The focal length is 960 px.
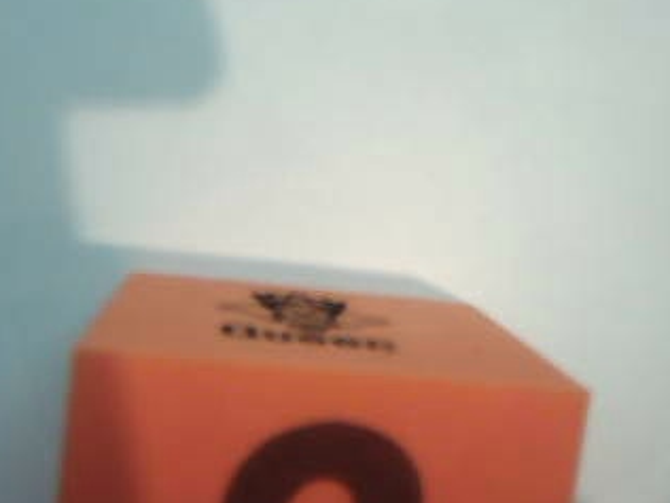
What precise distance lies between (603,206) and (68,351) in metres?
0.082

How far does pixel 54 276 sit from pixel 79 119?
0.073 feet

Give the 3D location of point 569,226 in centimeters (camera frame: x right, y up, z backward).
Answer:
(3.6, 0.4, -14.6)

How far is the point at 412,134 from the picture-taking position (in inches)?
5.58

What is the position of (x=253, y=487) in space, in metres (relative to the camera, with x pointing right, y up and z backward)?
(-0.008, -0.023, -0.094)

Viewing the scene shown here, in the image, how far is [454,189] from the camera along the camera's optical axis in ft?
0.470

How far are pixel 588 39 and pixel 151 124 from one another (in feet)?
0.215

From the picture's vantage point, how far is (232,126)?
0.139 m

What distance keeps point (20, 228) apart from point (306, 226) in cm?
4.0

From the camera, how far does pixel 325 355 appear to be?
0.099m

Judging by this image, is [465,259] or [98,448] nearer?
[98,448]

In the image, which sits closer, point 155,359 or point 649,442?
point 155,359

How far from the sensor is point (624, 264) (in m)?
0.147

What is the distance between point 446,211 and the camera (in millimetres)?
144

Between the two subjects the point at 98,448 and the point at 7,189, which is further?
the point at 7,189

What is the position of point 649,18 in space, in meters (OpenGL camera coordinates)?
(0.048, 0.035, -0.143)

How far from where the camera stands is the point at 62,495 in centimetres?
9.1

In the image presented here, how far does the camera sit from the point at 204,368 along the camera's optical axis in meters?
0.091

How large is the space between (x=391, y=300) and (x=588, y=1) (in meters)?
0.054

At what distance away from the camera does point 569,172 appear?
14.5 centimetres
